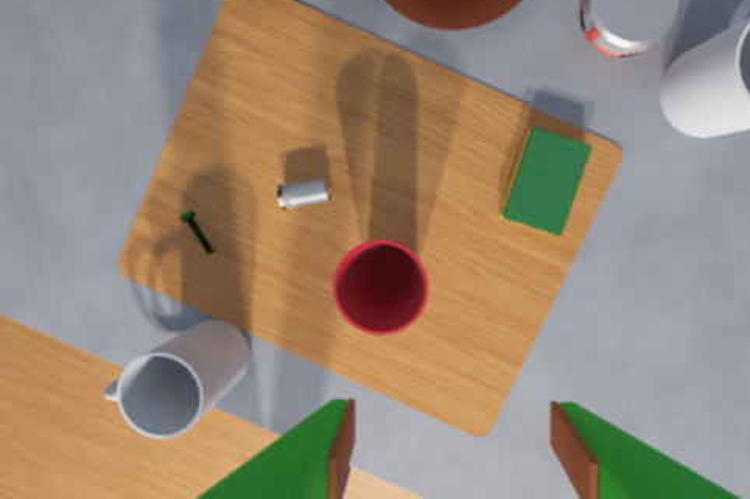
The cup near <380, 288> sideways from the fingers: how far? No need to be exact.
Something like 5 cm left.
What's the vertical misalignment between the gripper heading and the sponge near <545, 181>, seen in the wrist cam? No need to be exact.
The sponge near <545, 181> is 9 cm up.
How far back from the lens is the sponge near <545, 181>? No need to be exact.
Somewhere near 41 cm.
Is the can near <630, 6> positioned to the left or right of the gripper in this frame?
It's right for the can near <630, 6>.
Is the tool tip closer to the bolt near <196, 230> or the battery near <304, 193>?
That would be the battery.
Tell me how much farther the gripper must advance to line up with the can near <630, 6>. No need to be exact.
Something like 28 cm.
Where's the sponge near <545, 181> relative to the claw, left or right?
The answer is right.
